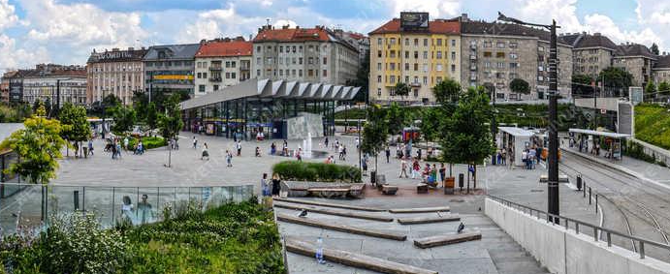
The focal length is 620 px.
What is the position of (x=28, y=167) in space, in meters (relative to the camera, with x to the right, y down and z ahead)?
(-9.70, 0.95, 19.73)

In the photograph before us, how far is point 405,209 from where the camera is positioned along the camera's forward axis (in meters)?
22.7

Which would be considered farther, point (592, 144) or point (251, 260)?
point (592, 144)

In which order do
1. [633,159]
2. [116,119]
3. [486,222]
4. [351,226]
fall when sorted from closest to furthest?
[351,226] → [486,222] → [633,159] → [116,119]

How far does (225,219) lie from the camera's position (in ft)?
61.4

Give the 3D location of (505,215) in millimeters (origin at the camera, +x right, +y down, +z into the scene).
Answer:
(4919, 2263, 17612)

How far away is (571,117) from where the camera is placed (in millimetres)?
77150

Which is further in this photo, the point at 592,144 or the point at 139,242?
the point at 592,144

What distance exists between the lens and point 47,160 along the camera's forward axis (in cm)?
1986

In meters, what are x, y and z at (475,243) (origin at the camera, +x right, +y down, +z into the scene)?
(3.41, 2.58, 14.83)

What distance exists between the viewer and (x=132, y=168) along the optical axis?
38.2 meters

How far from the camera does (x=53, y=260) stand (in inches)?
413

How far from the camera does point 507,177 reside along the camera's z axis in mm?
36392

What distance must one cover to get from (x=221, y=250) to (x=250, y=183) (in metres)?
18.3

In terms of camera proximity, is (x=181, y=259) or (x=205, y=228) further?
(x=205, y=228)

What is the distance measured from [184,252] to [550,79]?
9122 mm

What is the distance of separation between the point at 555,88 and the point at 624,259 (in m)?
6.82

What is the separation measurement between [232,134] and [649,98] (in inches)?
2036

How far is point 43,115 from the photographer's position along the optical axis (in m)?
22.8

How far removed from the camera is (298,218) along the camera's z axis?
707 inches

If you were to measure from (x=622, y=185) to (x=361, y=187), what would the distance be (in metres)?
15.1

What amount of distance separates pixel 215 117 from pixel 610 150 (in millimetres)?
48380

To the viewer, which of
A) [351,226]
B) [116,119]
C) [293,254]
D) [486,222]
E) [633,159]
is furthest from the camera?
[116,119]
